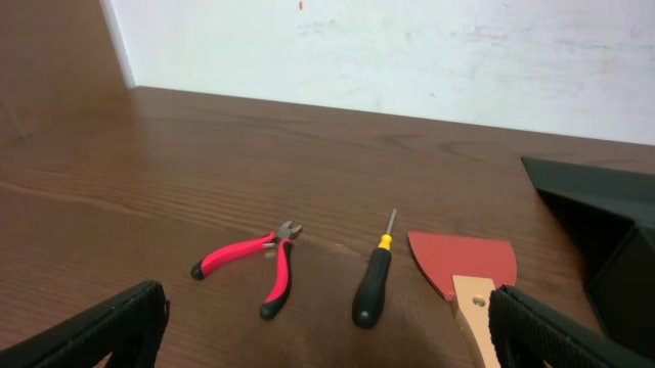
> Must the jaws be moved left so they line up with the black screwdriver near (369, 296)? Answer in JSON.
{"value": false}
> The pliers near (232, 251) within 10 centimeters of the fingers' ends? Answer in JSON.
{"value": false}
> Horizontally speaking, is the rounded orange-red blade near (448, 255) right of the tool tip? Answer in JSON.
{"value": true}
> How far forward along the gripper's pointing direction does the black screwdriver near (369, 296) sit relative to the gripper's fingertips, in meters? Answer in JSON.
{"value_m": 0.126}
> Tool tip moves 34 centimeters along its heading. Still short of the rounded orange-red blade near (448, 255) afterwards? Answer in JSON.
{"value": false}
